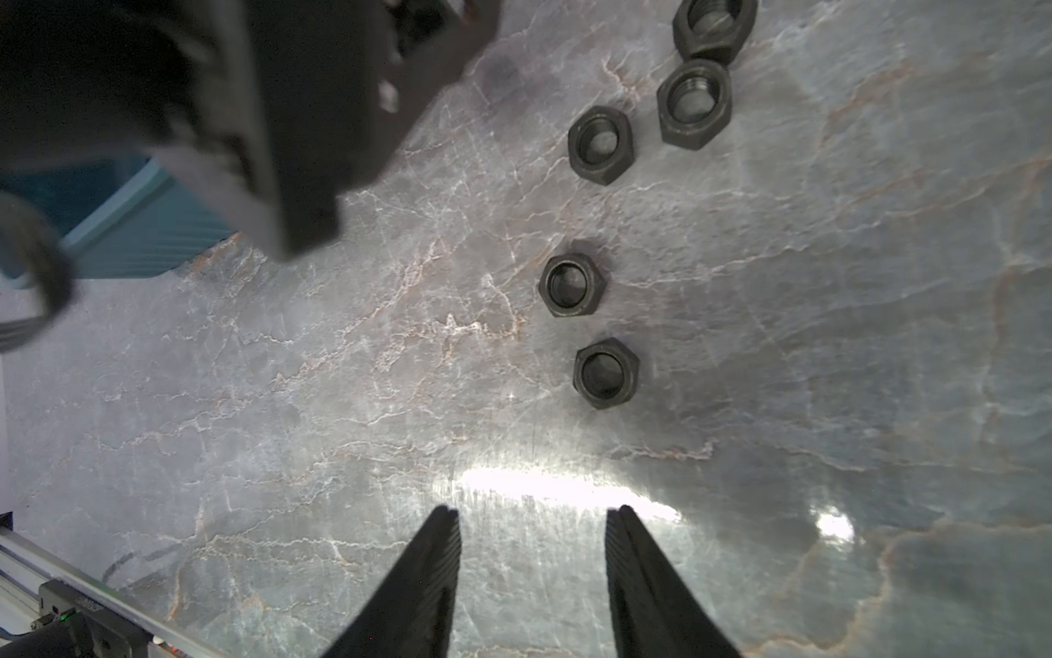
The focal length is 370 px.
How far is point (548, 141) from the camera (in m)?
0.14
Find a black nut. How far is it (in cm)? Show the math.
Position in the image: (608, 364)
Edges: (574, 370), (637, 376)
Span in pixels = sqrt((637 - 574)^2 + (376 - 370)^2) = 63 px
Real span: about 2.1 cm
Depth = focal length * real span / span in pixels = 370 * 2.1 / 63 = 12.3 cm
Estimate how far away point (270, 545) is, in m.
0.22
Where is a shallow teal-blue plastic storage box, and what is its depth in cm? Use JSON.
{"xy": [151, 227], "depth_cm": 17.6}
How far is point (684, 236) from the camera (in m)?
0.12
